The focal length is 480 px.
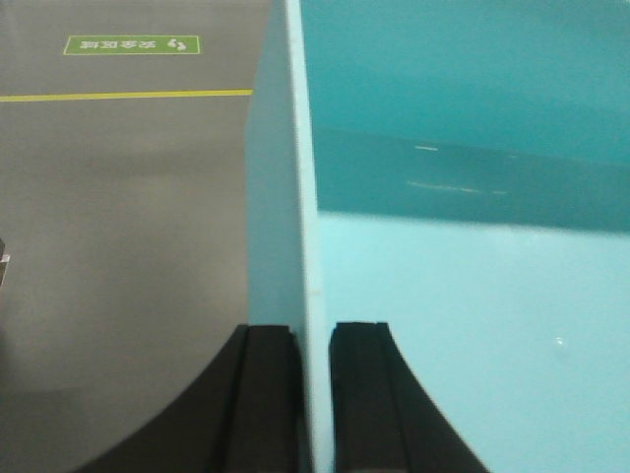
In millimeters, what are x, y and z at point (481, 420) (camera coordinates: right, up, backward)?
(73, -84, -200)

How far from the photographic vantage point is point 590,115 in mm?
322

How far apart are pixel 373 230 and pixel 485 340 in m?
0.07

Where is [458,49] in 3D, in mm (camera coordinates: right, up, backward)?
(73, 78, -232)

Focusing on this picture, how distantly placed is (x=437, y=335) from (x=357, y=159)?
95 mm

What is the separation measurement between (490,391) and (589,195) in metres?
0.20

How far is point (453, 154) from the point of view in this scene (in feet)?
1.02

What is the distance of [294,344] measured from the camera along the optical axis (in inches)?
4.13

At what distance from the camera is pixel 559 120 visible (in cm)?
30.7

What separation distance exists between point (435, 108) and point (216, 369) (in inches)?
8.08

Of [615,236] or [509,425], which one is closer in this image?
[509,425]

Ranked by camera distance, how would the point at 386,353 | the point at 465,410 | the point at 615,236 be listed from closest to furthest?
1. the point at 386,353
2. the point at 465,410
3. the point at 615,236

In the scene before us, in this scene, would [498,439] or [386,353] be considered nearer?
[386,353]

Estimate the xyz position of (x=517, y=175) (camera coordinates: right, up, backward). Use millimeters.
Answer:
(137, 25, -312)

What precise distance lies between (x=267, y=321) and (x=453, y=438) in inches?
3.66

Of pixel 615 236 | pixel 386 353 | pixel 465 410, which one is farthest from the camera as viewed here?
pixel 615 236

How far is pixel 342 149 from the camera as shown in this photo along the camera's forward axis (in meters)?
0.25

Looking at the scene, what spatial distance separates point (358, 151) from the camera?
0.26m

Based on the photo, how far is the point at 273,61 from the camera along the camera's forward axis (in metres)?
0.18

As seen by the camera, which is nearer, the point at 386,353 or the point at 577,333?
the point at 386,353

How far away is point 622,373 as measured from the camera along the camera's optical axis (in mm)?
226

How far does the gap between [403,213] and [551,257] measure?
80 millimetres

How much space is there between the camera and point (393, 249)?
23.0cm
